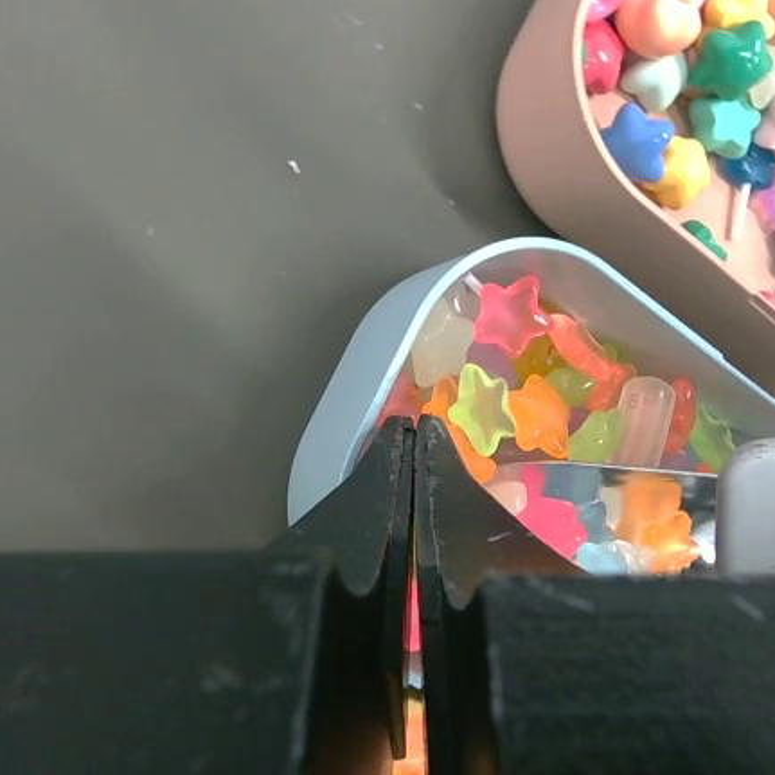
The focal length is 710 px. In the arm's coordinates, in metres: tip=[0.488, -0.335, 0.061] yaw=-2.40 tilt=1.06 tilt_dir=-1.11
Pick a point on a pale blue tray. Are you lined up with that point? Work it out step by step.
Pale blue tray: at (338, 398)
Going straight down, the gripper lands at: (355, 434)
Error right in the picture ≈ -0.011 m
Error up in the picture ≈ 0.009 m
Picture right, in the arm's axes = (cos(yaw), sin(yaw)) = (cos(-2.40), sin(-2.40)) = (-0.737, -0.675)
Picture up, in the arm's axes = (-sin(yaw), cos(yaw)) = (0.675, -0.737)
Move = error right · picture right + error up · picture up = -0.011 · (-0.737, -0.675) + 0.009 · (0.675, -0.737) = (0.014, 0.001) m
Target = tip + move = (0.488, -0.335) + (0.014, 0.001) = (0.502, -0.334) m
Distance to move = √(0.014² + 0.001²) = 0.014 m
Lined up (within 0.02 m)? 0.014 < 0.02, so yes
